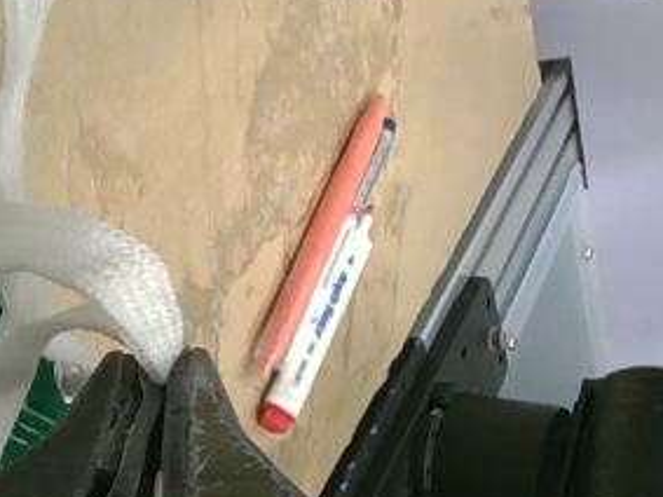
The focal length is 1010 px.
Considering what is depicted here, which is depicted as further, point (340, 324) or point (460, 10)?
point (460, 10)

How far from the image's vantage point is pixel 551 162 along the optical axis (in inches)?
26.25

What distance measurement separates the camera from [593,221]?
29.08 inches

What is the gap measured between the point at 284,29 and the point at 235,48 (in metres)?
0.034

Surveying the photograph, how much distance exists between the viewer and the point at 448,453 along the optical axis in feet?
1.541

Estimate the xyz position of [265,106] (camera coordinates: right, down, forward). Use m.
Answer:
(-0.025, -0.052, 0.365)

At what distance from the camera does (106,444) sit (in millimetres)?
101

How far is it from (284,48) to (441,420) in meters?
0.198

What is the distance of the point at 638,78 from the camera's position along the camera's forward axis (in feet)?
2.139

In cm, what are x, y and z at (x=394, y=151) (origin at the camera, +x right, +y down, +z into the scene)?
(2.7, -4.5, 46.4)

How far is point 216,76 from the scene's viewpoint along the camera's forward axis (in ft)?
1.099

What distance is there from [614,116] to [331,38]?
12.93 inches

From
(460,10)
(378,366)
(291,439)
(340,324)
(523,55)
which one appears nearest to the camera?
(291,439)

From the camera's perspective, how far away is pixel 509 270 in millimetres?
600

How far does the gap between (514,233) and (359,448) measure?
20.7 cm

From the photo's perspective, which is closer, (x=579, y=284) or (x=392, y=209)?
(x=392, y=209)

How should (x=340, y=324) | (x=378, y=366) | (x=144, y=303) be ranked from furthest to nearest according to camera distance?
(x=378, y=366), (x=340, y=324), (x=144, y=303)

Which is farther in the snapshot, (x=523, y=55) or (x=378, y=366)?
(x=523, y=55)

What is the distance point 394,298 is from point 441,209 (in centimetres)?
6.6

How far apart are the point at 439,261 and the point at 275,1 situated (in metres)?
0.200

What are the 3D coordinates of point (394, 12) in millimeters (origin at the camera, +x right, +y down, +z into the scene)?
(27, -106, 455)

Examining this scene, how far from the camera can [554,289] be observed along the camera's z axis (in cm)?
67.4

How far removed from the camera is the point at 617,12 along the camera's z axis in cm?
63.1
